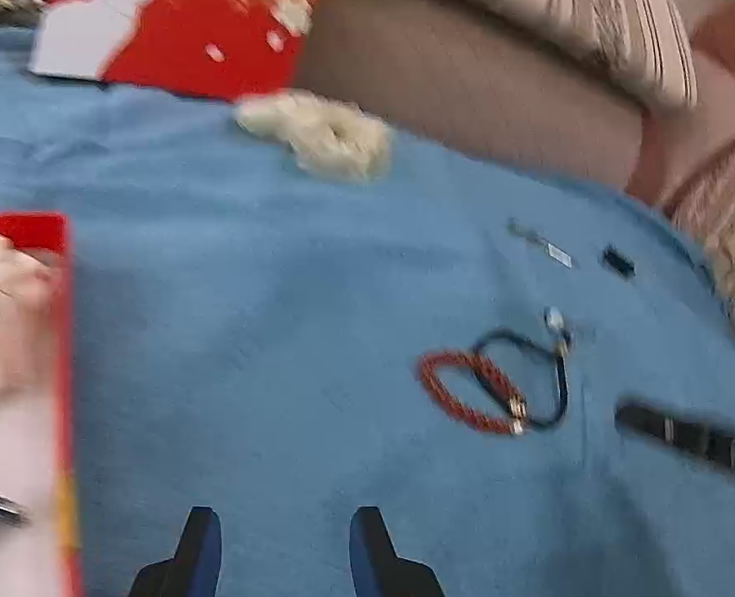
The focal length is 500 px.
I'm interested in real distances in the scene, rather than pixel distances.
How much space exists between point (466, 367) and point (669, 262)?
52.6 cm

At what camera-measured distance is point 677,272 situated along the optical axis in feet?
2.02

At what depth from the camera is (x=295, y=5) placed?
0.40 meters

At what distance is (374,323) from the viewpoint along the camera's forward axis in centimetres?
27.0

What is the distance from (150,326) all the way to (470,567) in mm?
175

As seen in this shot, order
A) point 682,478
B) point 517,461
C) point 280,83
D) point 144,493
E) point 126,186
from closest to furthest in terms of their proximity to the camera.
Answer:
point 144,493, point 517,461, point 126,186, point 682,478, point 280,83

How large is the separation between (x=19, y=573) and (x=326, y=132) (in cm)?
34.7

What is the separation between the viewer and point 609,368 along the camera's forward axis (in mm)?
356

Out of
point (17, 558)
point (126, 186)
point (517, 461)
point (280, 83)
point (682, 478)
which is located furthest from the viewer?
point (280, 83)

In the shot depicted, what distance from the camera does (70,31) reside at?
34.3 cm

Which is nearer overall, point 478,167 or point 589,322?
point 589,322

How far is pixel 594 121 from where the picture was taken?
64.1 centimetres

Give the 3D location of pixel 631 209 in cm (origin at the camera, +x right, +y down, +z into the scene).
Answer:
(39.9, -14.8, 67.9)

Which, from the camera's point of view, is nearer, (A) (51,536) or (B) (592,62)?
(A) (51,536)

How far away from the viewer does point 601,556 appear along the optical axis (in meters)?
0.22

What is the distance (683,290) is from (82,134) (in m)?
0.69

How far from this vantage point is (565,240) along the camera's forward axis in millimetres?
496

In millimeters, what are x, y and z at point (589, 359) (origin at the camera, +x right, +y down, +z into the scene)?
(169, 39, 352)

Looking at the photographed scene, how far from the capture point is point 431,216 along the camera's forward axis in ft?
1.28

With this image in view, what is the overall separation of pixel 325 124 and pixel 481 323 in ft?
0.62

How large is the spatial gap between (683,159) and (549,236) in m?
0.49

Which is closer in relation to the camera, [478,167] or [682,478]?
[682,478]

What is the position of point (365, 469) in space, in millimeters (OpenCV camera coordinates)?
(0, 71, 203)
